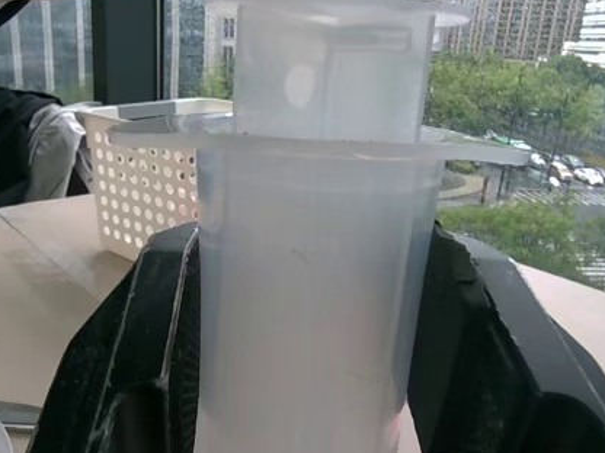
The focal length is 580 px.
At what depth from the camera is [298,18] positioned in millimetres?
73

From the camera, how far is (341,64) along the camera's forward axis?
7.5 centimetres

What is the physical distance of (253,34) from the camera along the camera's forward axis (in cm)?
7.5

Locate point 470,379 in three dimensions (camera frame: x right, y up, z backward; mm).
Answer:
(21, -19, -74)

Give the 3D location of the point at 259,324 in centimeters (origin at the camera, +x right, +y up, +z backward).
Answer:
(-0.6, -1.4, -8.3)

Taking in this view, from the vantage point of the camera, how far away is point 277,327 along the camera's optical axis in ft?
0.272

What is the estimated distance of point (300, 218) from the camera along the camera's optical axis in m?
0.079

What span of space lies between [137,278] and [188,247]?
0.41 inches

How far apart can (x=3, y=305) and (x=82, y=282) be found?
0.068 metres

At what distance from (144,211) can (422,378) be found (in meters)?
0.404

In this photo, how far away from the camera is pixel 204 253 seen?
0.282 ft

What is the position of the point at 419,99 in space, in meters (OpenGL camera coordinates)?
(0.016, 0.018, -0.081)

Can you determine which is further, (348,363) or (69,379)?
(348,363)

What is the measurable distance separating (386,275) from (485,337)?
0.015 m

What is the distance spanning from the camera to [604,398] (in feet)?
0.212

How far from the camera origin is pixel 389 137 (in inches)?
3.10

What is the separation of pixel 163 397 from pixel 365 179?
1.48 inches

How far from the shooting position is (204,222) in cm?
8.4
